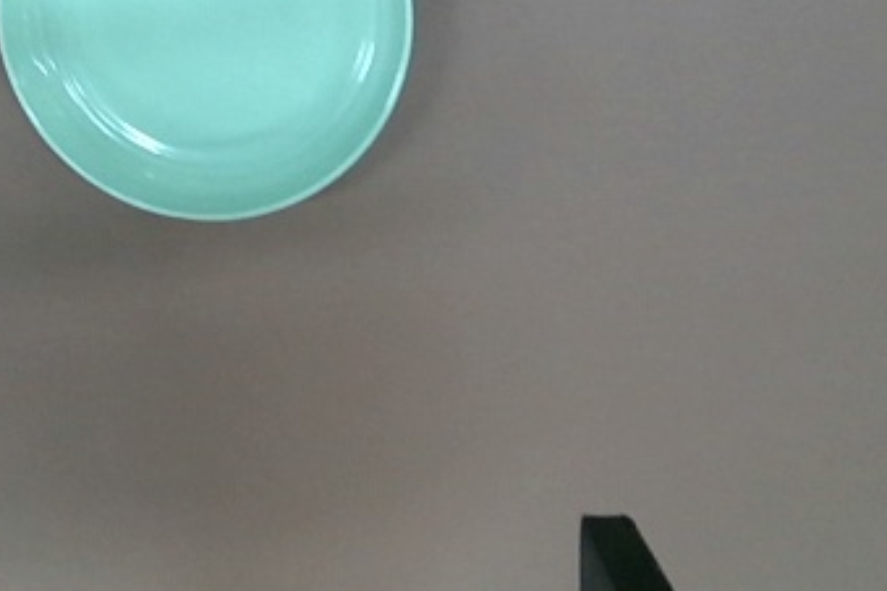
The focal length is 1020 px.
(1) tool tip to the mint green plate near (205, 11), distance please
Solution: ~14.4 inches
